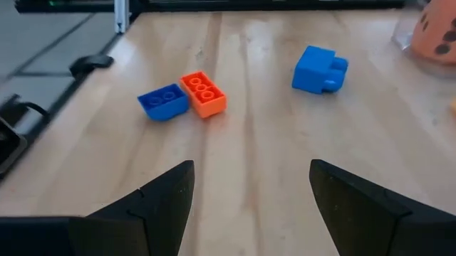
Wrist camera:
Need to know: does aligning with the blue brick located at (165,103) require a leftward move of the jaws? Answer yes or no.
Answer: yes
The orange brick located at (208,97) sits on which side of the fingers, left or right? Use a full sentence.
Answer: Aligning the TCP with the orange brick located at (208,97) requires a shift to the left.
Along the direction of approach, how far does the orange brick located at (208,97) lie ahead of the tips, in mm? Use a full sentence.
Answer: The approach-axis offset between the TCP and the orange brick located at (208,97) is 168 millimeters.
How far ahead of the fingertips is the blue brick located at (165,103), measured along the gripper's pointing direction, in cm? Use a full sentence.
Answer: Only counting the approach direction, the blue brick located at (165,103) is forward of the fingertip plane by 15.7 centimeters.
